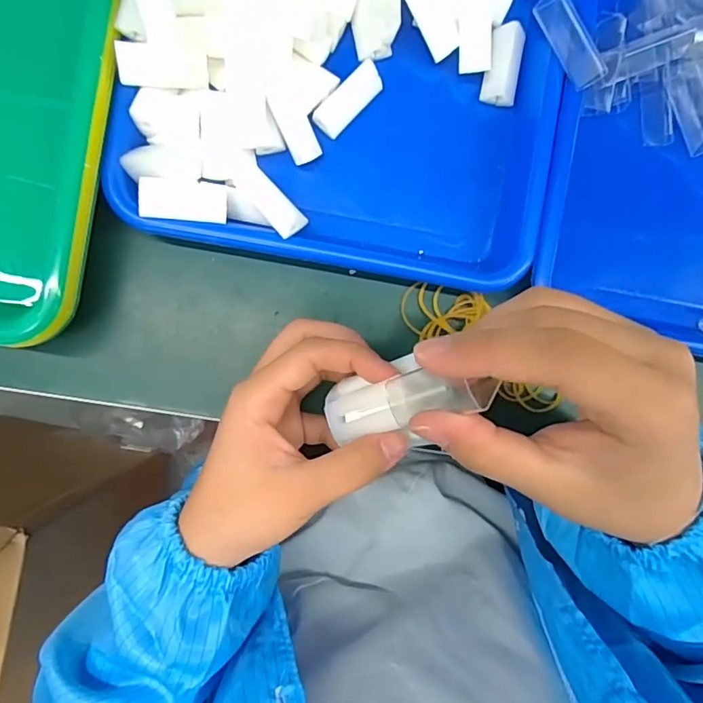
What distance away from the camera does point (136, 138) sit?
28.7cm

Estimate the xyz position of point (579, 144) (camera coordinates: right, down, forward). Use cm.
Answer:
(15.0, -13.6, 33.4)

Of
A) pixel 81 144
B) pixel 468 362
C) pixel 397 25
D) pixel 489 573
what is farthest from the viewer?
pixel 489 573

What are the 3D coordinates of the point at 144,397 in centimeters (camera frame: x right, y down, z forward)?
(-12.8, 2.8, 31.3)

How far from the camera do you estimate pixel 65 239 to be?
26.0 centimetres

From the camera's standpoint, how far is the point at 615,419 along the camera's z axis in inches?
6.14

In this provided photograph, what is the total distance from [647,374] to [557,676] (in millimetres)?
169

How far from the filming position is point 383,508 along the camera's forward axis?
1.208 ft

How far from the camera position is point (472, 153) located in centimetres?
32.1

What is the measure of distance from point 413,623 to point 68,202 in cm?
29.4

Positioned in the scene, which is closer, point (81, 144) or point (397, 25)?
point (81, 144)

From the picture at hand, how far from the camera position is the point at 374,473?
22.5cm

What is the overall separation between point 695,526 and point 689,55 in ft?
0.930

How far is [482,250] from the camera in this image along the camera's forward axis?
1.050 ft

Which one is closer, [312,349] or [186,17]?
[312,349]

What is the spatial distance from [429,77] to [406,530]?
30.2 cm

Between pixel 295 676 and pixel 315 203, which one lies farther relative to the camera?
pixel 315 203

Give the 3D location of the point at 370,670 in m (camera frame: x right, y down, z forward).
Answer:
(0.009, 0.157, 0.250)

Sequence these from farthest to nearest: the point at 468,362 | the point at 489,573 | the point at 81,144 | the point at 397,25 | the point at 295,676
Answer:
the point at 489,573 > the point at 397,25 > the point at 81,144 > the point at 295,676 > the point at 468,362

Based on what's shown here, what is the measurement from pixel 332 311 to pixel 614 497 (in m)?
0.191

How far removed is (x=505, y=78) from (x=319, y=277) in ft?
0.547

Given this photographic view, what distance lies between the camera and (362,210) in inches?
12.52

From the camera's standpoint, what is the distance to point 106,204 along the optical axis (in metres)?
0.281
